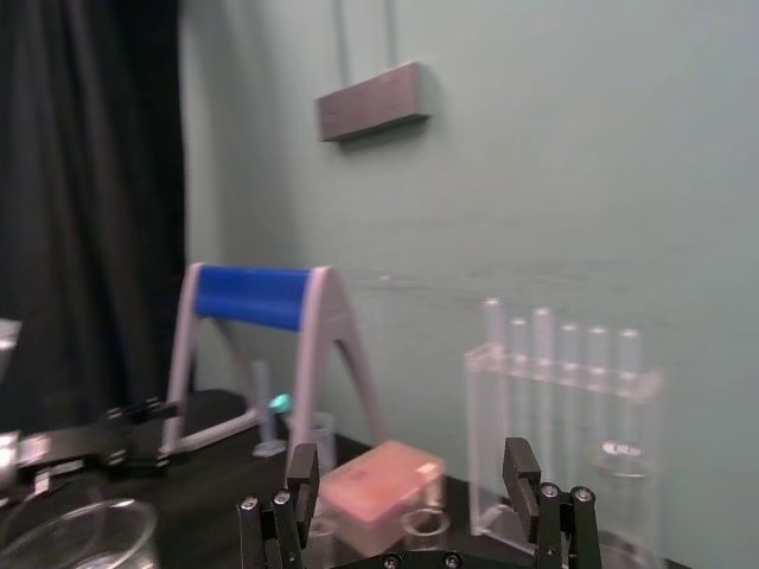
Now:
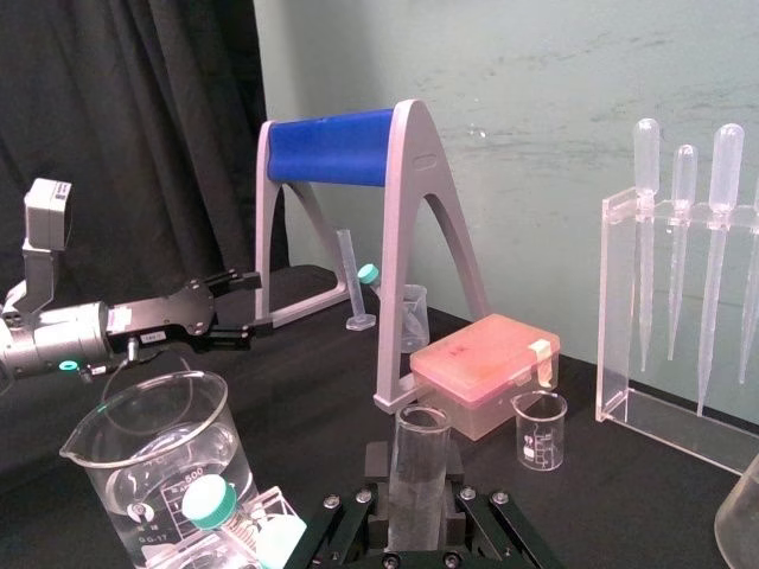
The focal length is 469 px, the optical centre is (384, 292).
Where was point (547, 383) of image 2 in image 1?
[434, 502]
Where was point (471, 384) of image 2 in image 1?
[369, 505]
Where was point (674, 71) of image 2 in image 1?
[525, 246]
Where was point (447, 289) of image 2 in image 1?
[351, 415]
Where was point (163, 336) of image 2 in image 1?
[77, 466]
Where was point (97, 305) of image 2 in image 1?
[13, 436]
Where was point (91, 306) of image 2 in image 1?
[6, 437]
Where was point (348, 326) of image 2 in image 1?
[258, 452]
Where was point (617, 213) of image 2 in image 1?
[477, 363]
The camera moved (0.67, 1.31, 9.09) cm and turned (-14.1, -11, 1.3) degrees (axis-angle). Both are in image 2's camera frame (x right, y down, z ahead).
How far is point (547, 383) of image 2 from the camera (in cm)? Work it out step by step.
Match in image 1: (434, 502)
Lens distortion: small
Corrected for the turn = (434, 502) rotated by (14.1, 11, -1.3) degrees = (525, 378)
Parallax in x = 525 - 547 = -22 px
Pixels from centre = 525 - 384 = 141 px
Depth = (focal length * move right - pixels from centre * move ahead) / parallax = (469 * 0.67 - 141 * 9.09) / (-22) = (314.23 - 1281.69) / (-22) = -967.46 / (-22) = 44.0 cm
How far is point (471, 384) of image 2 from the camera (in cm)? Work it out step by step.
Match in image 1: (369, 505)
Lens distortion: small
Corrected for the turn = (369, 505) rotated by (14.1, 11, -1.3) degrees = (461, 378)
Parallax in x = 461 - 471 = -10 px
Pixels from centre = 461 - 384 = 77 px
Depth = (focal length * move right - pixels from centre * move ahead) / parallax = (469 * 0.67 - 77 * 9.09) / (-10) = (314.23 - 699.93) / (-10) = -385.7 / (-10) = 38.6 cm
